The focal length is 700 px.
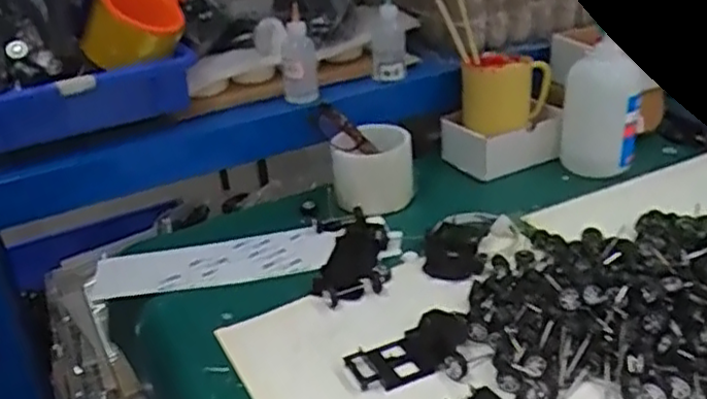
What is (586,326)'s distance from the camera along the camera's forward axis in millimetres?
525

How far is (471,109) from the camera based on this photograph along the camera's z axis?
829mm

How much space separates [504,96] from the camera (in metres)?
0.813

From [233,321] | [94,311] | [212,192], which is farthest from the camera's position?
[212,192]

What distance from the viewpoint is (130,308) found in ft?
2.141

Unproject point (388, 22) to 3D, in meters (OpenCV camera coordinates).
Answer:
(0.039, -0.202, 0.796)

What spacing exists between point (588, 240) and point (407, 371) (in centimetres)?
23.6

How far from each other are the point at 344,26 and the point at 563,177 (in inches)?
12.72

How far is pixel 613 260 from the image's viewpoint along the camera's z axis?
61.0 cm

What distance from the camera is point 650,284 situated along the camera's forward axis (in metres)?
0.544

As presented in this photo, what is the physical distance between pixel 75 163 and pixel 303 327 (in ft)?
0.978

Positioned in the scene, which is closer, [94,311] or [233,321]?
[233,321]

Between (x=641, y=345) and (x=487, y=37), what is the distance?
49.9 centimetres

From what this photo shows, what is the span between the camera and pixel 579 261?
0.627m

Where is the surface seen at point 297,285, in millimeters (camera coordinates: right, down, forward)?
(-52, 79, 641)

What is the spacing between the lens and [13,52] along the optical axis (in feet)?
2.197

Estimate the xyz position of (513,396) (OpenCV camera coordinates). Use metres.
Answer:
(0.114, 0.140, 0.497)

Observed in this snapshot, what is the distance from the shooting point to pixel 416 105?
86.0 cm

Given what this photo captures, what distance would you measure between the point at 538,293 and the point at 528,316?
0.028m

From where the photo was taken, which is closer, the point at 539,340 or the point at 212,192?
the point at 539,340

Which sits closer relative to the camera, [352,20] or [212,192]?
[352,20]

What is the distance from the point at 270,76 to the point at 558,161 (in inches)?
14.13

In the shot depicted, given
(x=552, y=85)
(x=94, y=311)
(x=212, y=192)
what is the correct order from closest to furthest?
(x=552, y=85) < (x=94, y=311) < (x=212, y=192)
